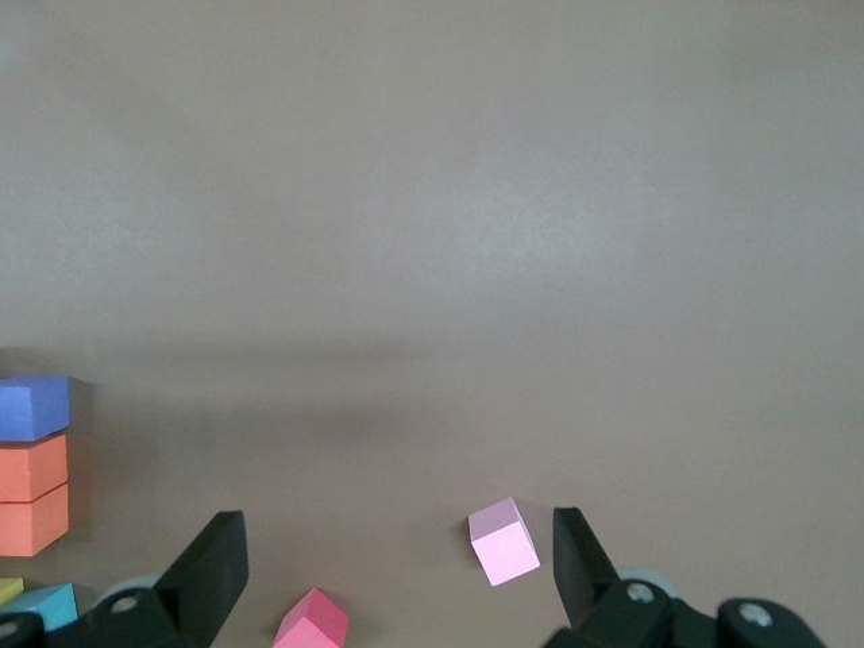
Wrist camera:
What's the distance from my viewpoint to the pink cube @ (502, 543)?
58.6 cm.
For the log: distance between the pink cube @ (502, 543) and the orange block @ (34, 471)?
Looks like 53.2 cm.
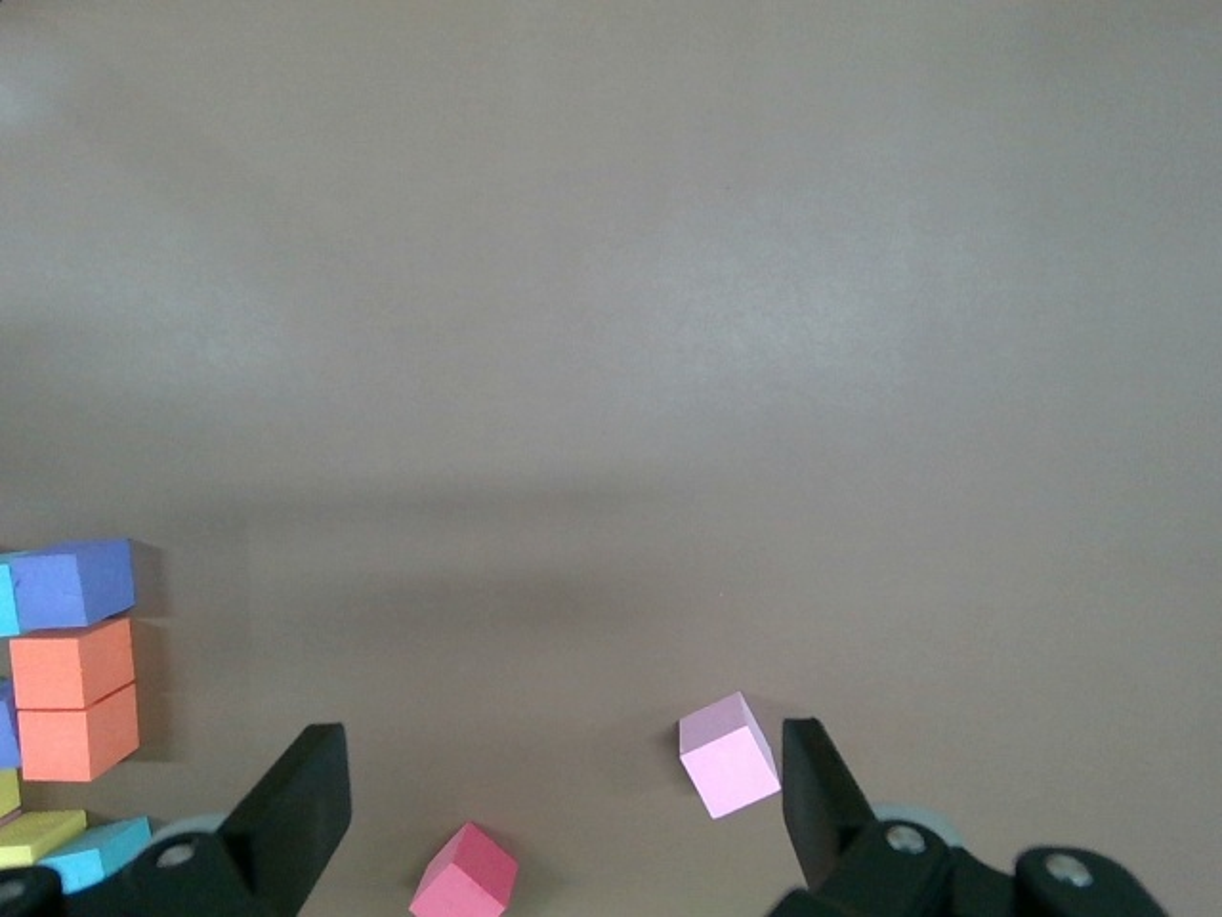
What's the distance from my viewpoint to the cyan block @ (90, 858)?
62.9 cm.
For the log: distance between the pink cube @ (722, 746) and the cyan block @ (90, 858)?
Looks like 54.9 cm.
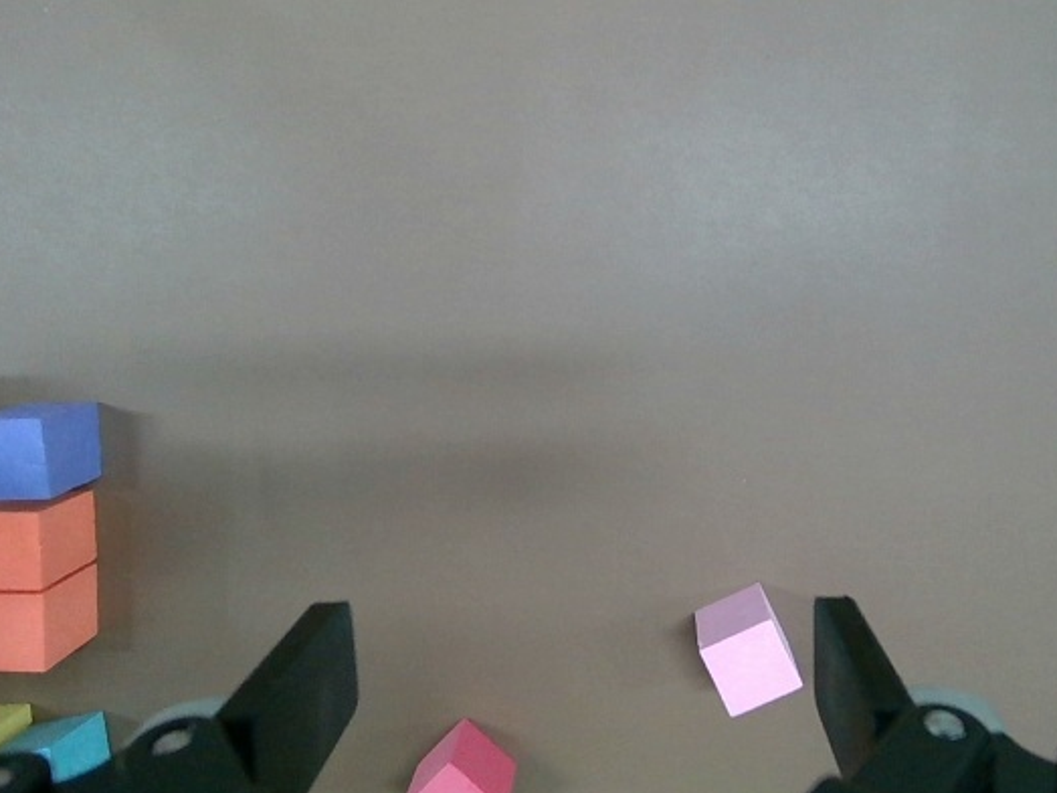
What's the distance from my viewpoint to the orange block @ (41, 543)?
57.7 cm.
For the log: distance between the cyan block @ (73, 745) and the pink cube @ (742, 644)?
Looks like 54.1 cm.
